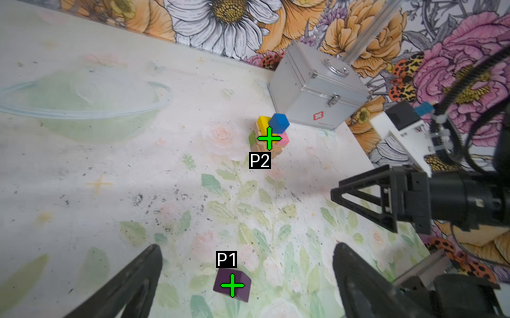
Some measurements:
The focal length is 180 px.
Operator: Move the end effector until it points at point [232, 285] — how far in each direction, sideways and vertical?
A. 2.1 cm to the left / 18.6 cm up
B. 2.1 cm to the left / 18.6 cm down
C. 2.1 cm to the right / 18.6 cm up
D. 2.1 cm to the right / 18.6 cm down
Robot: B.
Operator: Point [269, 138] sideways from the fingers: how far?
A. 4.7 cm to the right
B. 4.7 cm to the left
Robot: A.
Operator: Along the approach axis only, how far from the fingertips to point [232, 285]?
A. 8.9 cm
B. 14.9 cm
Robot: A.
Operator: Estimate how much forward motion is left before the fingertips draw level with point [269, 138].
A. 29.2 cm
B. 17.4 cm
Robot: A.
